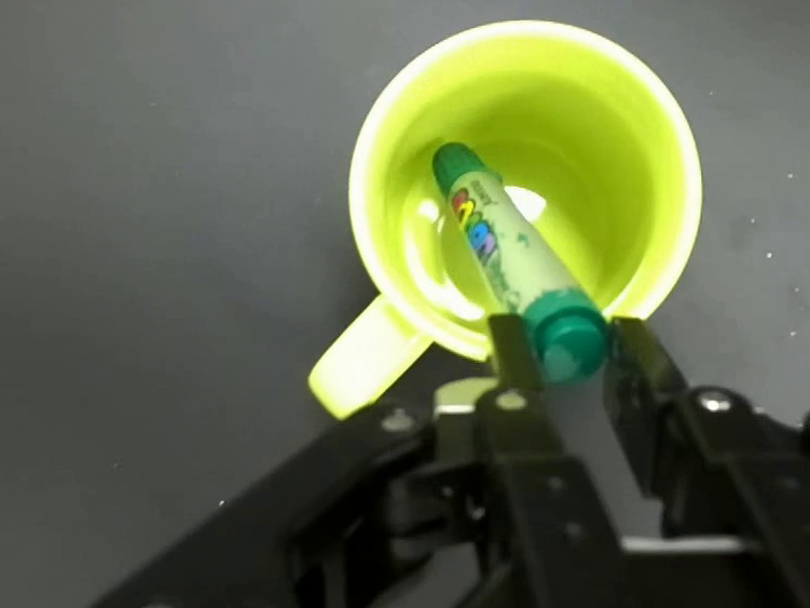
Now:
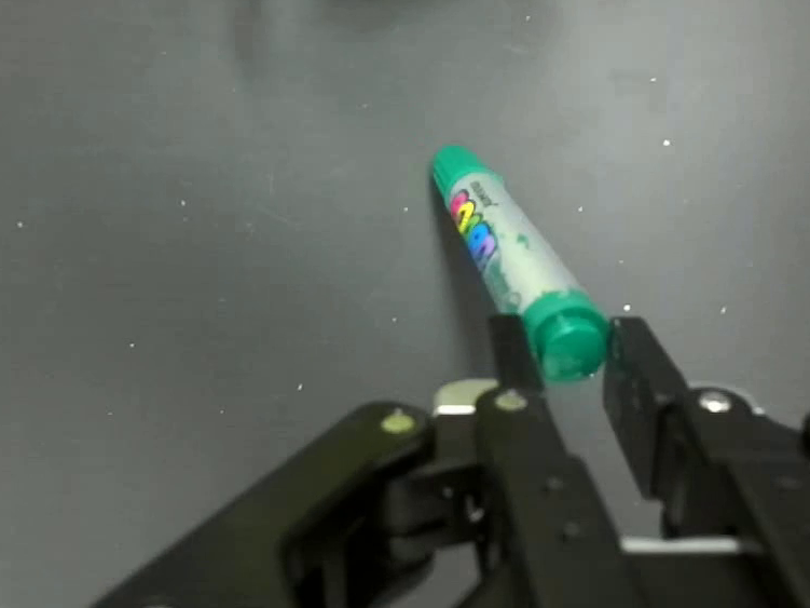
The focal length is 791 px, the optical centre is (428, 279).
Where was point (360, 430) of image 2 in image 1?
on the gripper
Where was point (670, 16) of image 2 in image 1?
[793, 363]
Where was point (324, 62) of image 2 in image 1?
hidden
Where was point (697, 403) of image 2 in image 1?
on the gripper
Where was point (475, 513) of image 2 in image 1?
on the gripper
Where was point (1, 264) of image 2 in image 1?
out of view
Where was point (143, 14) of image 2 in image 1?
hidden
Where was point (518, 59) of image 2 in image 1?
hidden
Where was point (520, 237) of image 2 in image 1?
moved
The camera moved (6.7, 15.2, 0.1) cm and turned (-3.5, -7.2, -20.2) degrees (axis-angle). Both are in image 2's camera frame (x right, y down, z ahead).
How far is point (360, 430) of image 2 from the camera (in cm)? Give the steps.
Match in image 1: it moves with the camera, so can't triangulate
Estimated depth: about 11.9 cm
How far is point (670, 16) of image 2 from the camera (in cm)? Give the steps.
Match in image 1: (793, 363)
Lens distortion: small
Corrected for the turn = (793, 363) rotated by (3.5, 7.2, 20.2) degrees = (868, 465)
Parallax in y = 465 - 16 = 449 px
Pixels from centre = 465 - 279 = 186 px
Depth = (focal length * move down - pixels from centre * move ahead) / parallax = (791 * 15.2 - 186 * 0.1) / 449 = (12023.2 - 18.6) / 449 = 12004.6 / 449 = 26.7 cm
